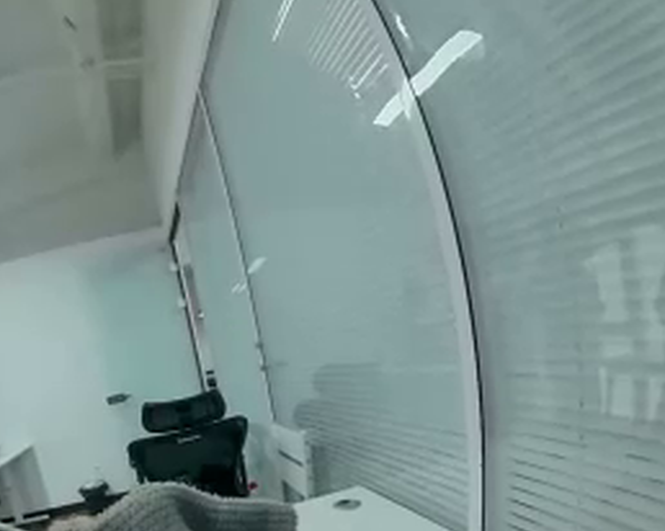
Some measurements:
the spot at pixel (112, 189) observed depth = 343.2 cm.
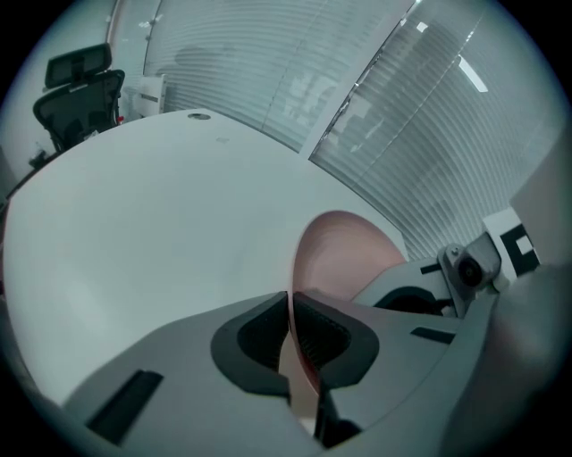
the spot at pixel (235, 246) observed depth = 12.8 cm.
